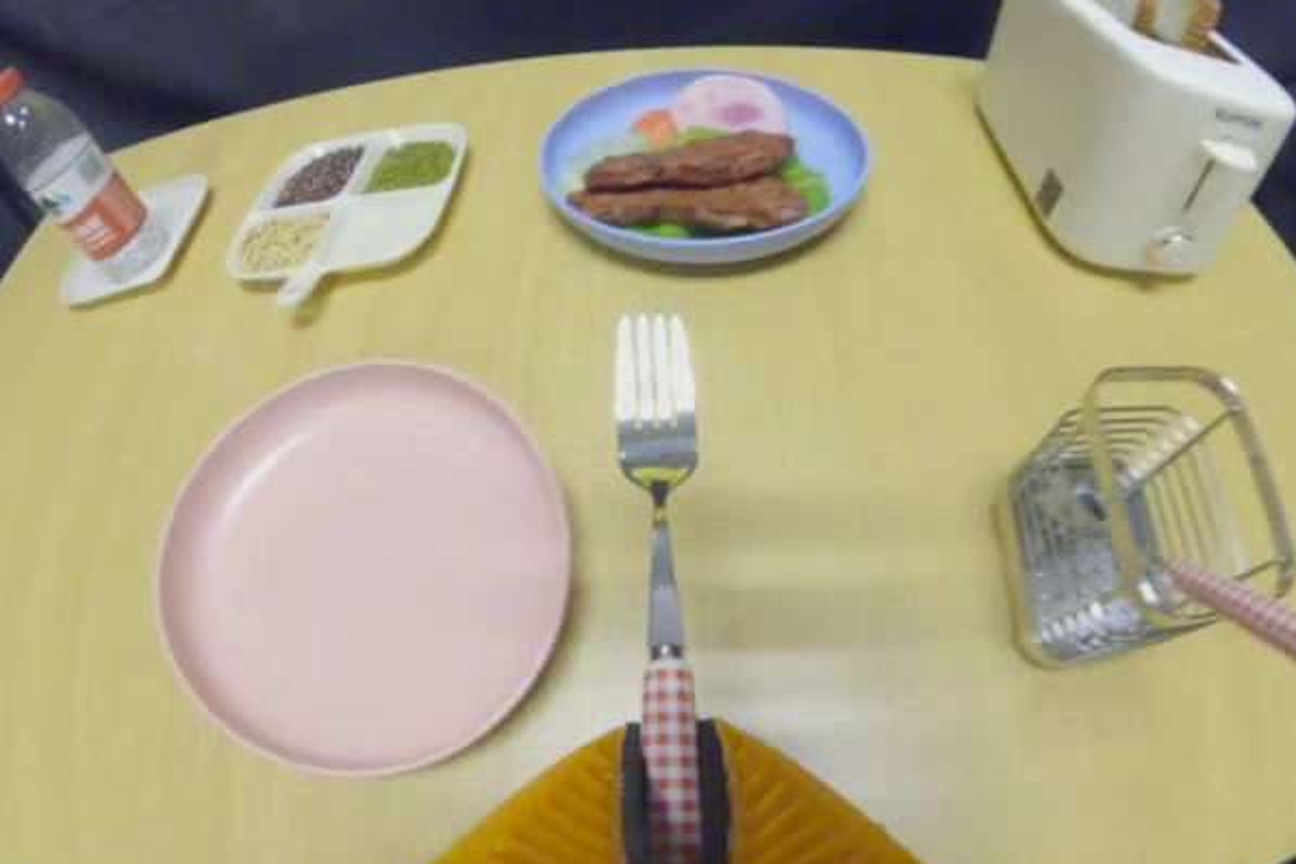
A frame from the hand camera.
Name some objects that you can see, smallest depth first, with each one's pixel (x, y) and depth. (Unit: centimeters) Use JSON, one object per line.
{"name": "pink plate", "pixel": [365, 572], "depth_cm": 28.5}
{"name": "white divided dish", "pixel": [359, 231], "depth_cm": 40.0}
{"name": "blue bowl", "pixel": [828, 140], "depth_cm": 42.7}

